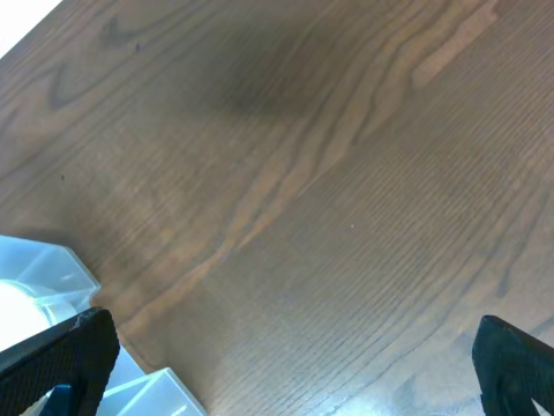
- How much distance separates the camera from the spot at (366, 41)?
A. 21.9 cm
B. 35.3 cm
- B
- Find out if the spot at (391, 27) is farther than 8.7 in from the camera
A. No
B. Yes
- B
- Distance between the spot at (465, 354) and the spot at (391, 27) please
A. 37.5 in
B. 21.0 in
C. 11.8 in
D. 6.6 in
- C
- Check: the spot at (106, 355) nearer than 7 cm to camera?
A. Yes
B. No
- B
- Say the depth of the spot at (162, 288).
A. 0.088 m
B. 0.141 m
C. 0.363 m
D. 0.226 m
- C
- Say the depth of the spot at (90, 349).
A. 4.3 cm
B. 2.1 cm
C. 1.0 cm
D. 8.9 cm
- D
